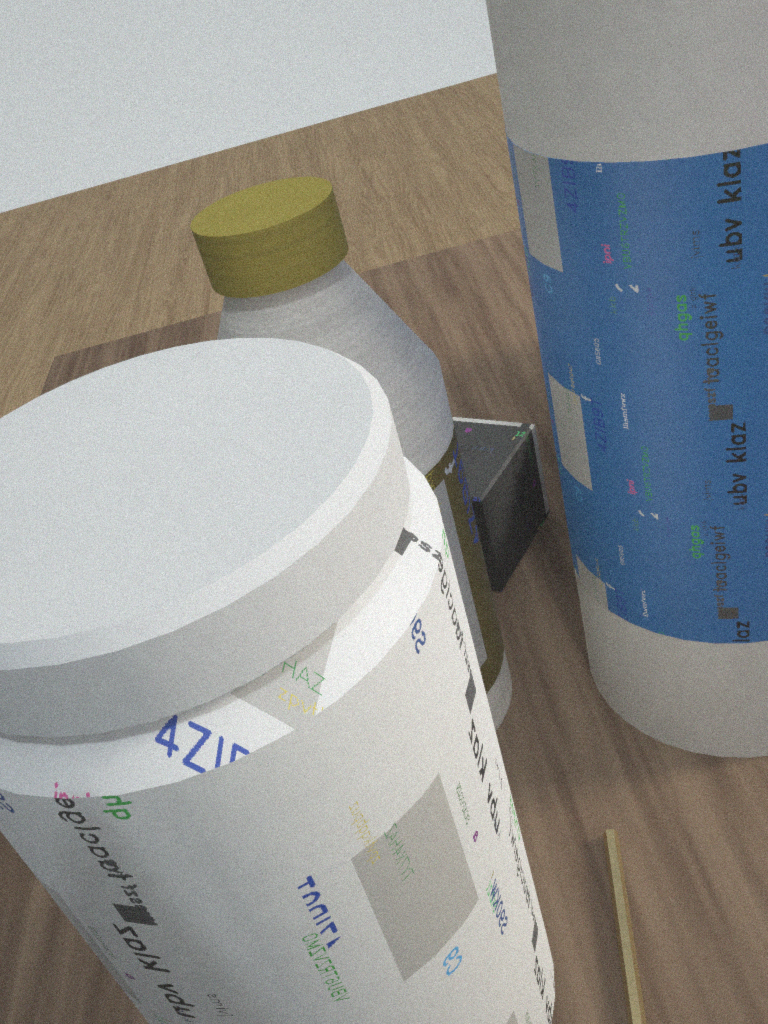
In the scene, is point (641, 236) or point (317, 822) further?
point (641, 236)

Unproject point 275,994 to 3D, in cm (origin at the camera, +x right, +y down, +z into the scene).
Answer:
(-1.5, 6.8, 13.6)

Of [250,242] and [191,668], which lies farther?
[250,242]

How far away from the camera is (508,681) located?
0.883 ft

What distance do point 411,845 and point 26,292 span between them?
359.1 cm

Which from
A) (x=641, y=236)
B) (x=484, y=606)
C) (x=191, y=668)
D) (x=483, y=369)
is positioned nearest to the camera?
(x=191, y=668)

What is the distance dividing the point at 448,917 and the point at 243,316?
12.1 centimetres

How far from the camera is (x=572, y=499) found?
0.741ft

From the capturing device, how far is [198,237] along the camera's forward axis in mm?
191

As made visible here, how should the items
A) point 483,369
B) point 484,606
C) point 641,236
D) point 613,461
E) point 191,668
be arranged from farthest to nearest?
point 483,369 > point 484,606 > point 613,461 > point 641,236 > point 191,668

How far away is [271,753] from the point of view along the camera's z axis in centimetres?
11.1

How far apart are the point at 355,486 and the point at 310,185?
0.354 ft

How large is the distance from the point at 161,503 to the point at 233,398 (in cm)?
2.4

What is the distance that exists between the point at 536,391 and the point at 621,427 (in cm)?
21.0

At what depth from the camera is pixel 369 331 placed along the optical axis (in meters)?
0.201

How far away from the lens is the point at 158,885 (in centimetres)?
12.0

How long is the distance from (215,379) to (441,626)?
0.163 feet

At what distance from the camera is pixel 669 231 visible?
0.535ft

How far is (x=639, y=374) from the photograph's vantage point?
0.601 feet

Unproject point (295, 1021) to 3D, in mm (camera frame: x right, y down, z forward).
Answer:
(-13, 74, 140)

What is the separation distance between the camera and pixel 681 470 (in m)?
0.192

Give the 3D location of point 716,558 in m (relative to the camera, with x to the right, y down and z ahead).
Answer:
(0.070, 0.010, 0.203)

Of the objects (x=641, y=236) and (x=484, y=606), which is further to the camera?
(x=484, y=606)
